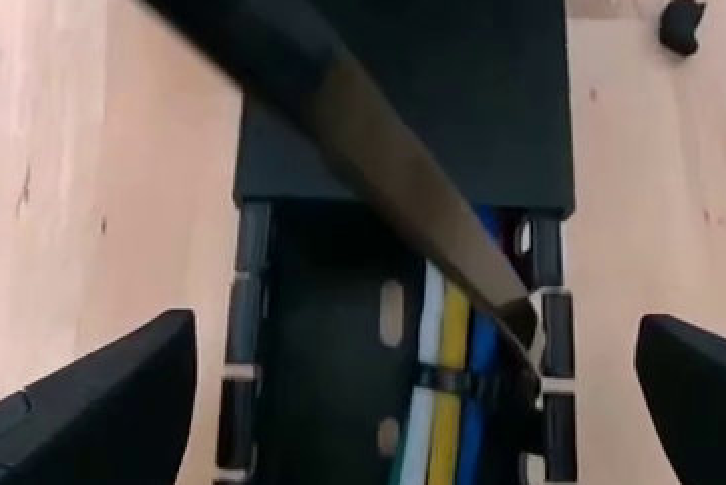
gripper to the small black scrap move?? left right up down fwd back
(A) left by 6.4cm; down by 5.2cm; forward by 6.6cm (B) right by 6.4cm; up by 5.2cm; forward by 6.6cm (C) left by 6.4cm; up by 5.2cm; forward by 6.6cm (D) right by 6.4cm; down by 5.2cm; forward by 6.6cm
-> (B)
